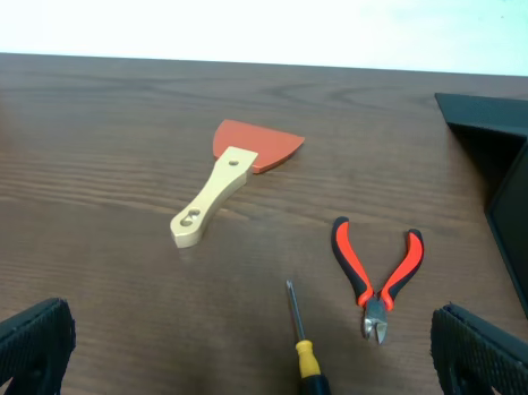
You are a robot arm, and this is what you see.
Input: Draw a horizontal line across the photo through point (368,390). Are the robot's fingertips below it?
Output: Nope.
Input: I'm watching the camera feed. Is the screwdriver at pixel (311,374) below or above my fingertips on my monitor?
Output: The screwdriver at pixel (311,374) appears below the fingertips in the image.
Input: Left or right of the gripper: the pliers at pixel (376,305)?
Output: I'm going with right.
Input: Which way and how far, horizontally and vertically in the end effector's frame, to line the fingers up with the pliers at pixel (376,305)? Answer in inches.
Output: Move 3.3 in right and 4.3 in down.
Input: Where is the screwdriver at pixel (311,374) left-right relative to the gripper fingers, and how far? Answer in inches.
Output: Looks like 1.3 in right.
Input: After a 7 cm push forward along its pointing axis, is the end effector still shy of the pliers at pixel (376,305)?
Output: yep
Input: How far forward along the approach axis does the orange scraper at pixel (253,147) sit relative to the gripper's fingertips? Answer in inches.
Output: About 11.7 in.
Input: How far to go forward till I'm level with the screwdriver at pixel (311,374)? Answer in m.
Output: Looks like 0.075 m.
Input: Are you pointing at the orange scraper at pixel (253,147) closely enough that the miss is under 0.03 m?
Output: nope
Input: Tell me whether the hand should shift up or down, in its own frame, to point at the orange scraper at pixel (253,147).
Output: You'd move down.
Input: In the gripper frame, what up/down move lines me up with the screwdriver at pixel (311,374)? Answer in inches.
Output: You'd move 4.6 in down.
